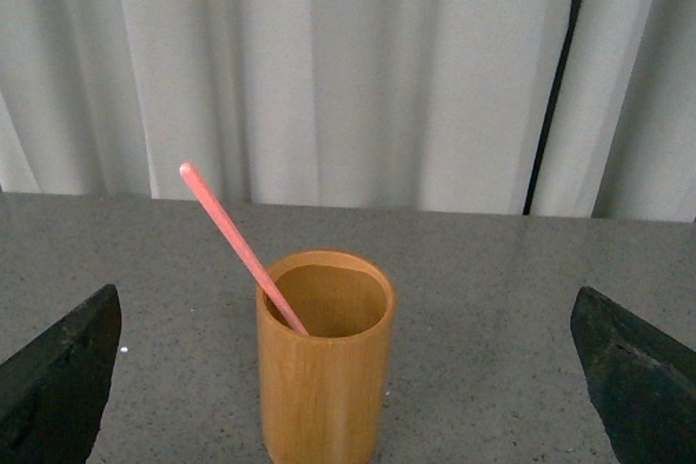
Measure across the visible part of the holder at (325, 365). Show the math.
Real size: about 7.6 cm
Opposite edges: (258, 368), (387, 368)
Size in the image = 387 - 258 = 129 px
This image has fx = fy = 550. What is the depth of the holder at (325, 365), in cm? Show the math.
Distance from the camera = focal length * real size / size in the image = 550 * 7.6 / 129 = 32.4 cm
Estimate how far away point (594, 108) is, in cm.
55.4
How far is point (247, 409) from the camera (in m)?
0.404
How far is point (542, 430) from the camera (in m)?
0.385
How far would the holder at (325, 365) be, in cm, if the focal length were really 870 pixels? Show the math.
Distance from the camera = focal length * real size / size in the image = 870 * 7.6 / 129 = 51.3 cm
